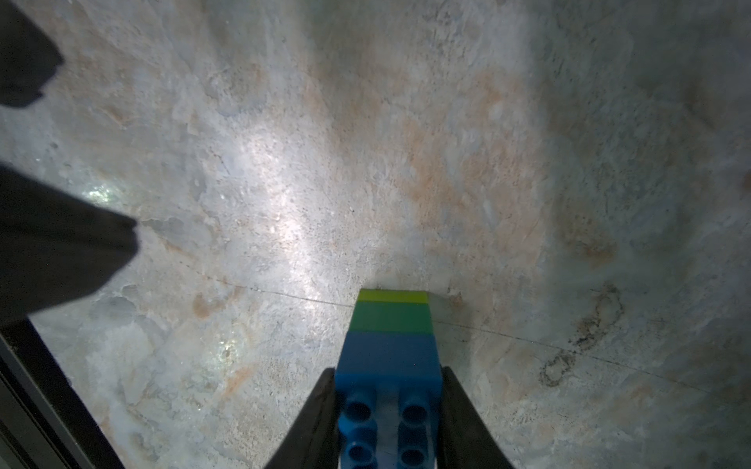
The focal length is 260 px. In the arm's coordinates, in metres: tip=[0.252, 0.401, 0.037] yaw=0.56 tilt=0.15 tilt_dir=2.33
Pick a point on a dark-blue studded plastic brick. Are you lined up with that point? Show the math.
Dark-blue studded plastic brick: at (387, 351)
Spot straight below the gripper: (383, 382)
Offset right in the picture ~ 0.002 m
Offset up in the picture ~ 0.012 m
Picture right, in the arm's axes = (cos(yaw), sin(yaw)) = (cos(0.56), sin(0.56)) = (0.847, 0.531)
Picture up, in the arm's axes = (-sin(yaw), cos(yaw)) = (-0.531, 0.847)
Move = offset right * picture right + offset up * picture up = 0.002 * (0.847, 0.531) + 0.012 * (-0.531, 0.847) = (-0.005, 0.011) m
Goal = tip + move = (0.252, 0.401) + (-0.005, 0.011) = (0.247, 0.412) m
Length of the move = sqrt((-0.005)**2 + 0.011**2) = 0.012 m
Lined up (within 0.02 m)? 0.012 < 0.02, so yes
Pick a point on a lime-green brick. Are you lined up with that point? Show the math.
Lime-green brick: at (392, 296)
Spot straight below the gripper: (383, 382)
Offset right in the picture ~ 0.003 m
Offset up in the picture ~ 0.016 m
Picture right, in the arm's axes = (cos(yaw), sin(yaw)) = (cos(0.56), sin(0.56)) = (0.847, 0.531)
Picture up, in the arm's axes = (-sin(yaw), cos(yaw)) = (-0.531, 0.847)
Move = offset right * picture right + offset up * picture up = 0.003 * (0.847, 0.531) + 0.016 * (-0.531, 0.847) = (-0.006, 0.015) m
Goal = tip + move = (0.252, 0.401) + (-0.006, 0.015) = (0.246, 0.416) m
Length of the move = sqrt((-0.006)**2 + 0.015**2) = 0.016 m
Lined up (within 0.02 m)? 0.016 < 0.02, so yes
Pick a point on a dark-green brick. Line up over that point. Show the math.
Dark-green brick: at (392, 319)
Spot straight below the gripper: (383, 382)
Offset right in the picture ~ 0.004 m
Offset up in the picture ~ 0.013 m
Picture right, in the arm's axes = (cos(yaw), sin(yaw)) = (cos(0.56), sin(0.56)) = (0.847, 0.531)
Picture up, in the arm's axes = (-sin(yaw), cos(yaw)) = (-0.531, 0.847)
Move = offset right * picture right + offset up * picture up = 0.004 * (0.847, 0.531) + 0.013 * (-0.531, 0.847) = (-0.004, 0.013) m
Goal = tip + move = (0.252, 0.401) + (-0.004, 0.013) = (0.248, 0.414) m
Length of the move = sqrt((-0.004)**2 + 0.013**2) = 0.014 m
Lined up already (within 0.02 m)? 0.014 < 0.02, so yes
